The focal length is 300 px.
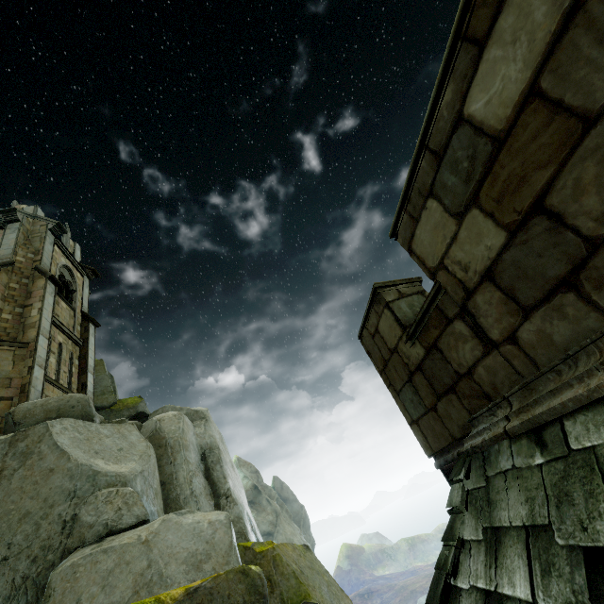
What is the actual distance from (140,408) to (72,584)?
1490 cm

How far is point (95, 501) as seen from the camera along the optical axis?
8391mm

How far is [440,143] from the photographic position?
2318mm

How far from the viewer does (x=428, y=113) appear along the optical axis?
233cm

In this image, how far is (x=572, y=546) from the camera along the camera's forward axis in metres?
1.52

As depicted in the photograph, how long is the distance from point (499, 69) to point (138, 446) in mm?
14242

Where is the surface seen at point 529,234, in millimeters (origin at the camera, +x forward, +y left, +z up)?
(1868, -1410, 417)

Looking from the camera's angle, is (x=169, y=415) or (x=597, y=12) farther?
(x=169, y=415)

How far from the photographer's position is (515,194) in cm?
189

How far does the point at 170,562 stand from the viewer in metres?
7.25

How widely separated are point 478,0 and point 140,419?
24.3 metres

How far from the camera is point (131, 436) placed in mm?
12016

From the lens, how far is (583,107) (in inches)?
57.5

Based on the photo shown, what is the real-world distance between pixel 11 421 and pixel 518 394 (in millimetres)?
15251

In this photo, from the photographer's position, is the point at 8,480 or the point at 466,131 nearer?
the point at 466,131

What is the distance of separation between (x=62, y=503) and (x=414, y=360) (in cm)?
1044

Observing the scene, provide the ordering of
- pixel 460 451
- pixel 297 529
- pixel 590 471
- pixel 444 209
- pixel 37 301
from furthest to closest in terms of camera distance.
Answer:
pixel 297 529 → pixel 37 301 → pixel 460 451 → pixel 444 209 → pixel 590 471

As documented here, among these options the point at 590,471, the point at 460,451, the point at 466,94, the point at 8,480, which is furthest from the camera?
the point at 8,480

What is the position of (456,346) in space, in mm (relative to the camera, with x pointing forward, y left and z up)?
(2805, -1433, -416)

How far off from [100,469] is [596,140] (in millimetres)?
12320

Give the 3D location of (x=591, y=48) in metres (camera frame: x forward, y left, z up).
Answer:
(1.37, -1.32, 1.15)

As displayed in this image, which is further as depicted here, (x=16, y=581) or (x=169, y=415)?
(x=169, y=415)

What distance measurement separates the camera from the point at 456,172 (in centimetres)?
225
